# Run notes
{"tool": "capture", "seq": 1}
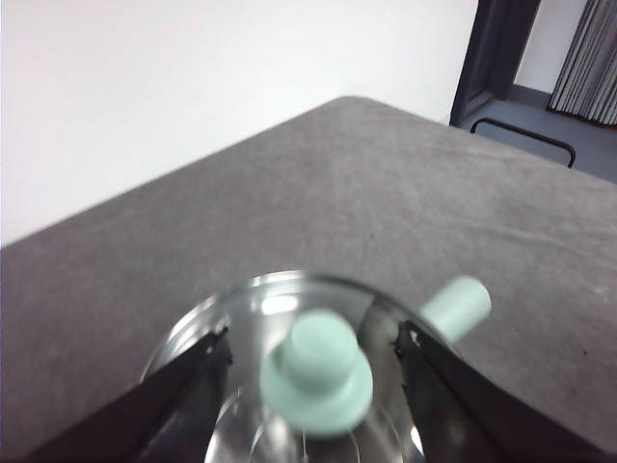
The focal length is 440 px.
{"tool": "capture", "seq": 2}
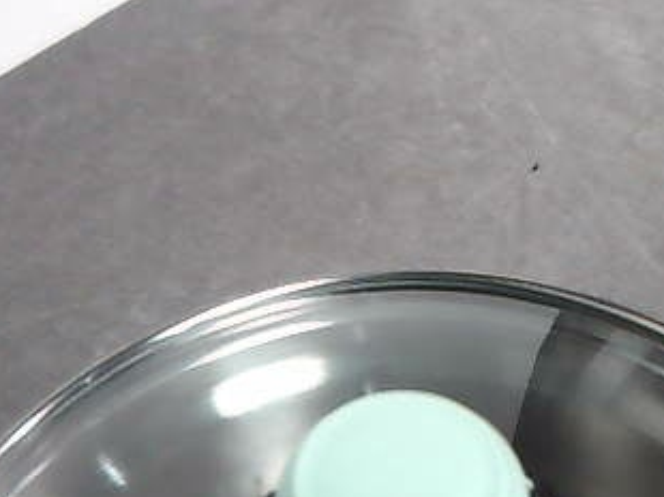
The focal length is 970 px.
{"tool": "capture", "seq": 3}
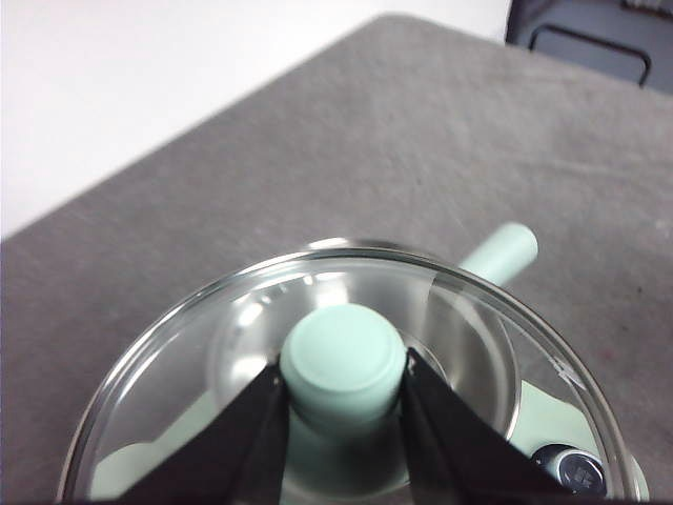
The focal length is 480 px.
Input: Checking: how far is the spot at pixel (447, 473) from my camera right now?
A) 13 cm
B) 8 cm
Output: B)
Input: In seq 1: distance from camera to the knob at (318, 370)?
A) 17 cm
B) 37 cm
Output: A)
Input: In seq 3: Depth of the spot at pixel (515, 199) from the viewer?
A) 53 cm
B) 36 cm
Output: A)
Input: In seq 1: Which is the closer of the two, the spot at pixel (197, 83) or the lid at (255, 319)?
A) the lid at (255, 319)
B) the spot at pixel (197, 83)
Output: A)
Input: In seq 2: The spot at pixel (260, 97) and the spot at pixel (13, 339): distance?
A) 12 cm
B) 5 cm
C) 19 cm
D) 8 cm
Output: C)
